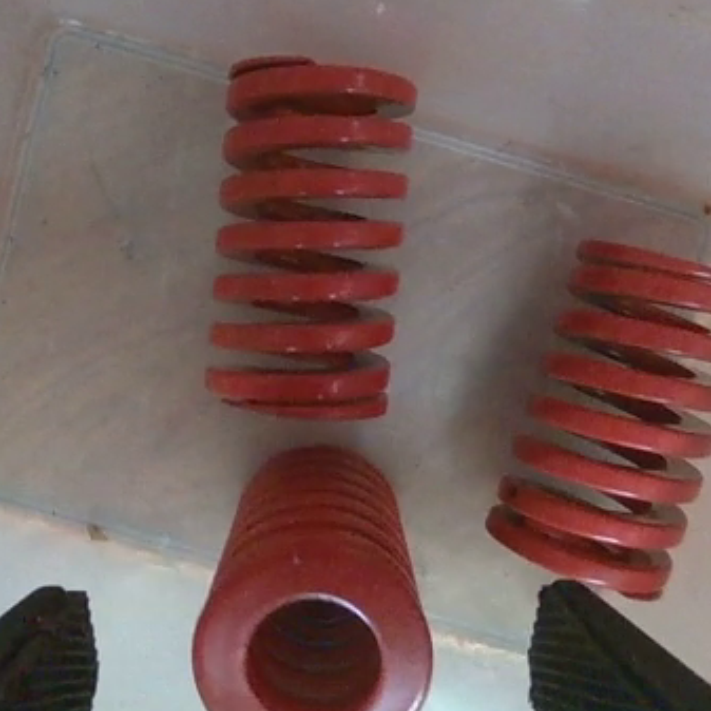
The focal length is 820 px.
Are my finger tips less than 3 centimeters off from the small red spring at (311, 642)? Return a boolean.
True
